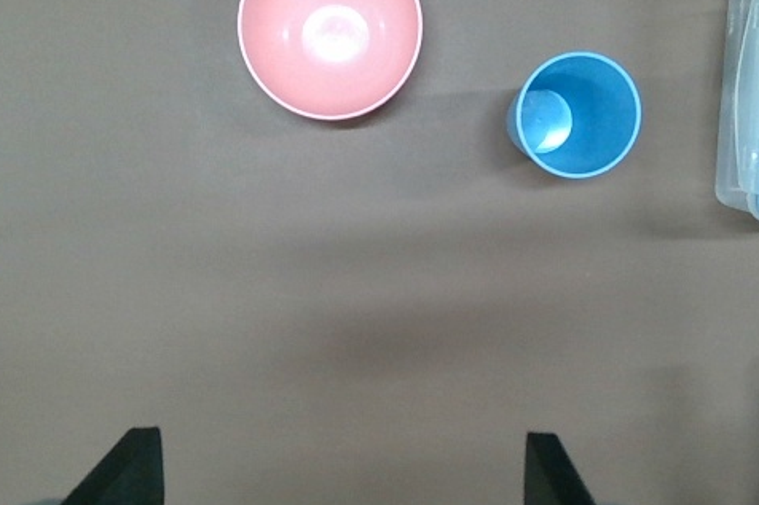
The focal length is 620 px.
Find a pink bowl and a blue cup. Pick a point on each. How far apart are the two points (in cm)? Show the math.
Pink bowl: at (330, 10), depth ~ 48.7 cm
Blue cup: at (574, 113), depth ~ 50.4 cm
Gap across the image ~ 21.3 cm
Depth gap = 50.4 - 48.7 = 1.7 cm
Straight-line distance = sqrt(gap across the image**2 + depth gap**2) = sqrt(21.3**2 + 1.7**2) = 21.4 cm
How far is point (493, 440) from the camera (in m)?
0.543
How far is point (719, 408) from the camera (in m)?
0.542
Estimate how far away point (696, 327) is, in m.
0.533
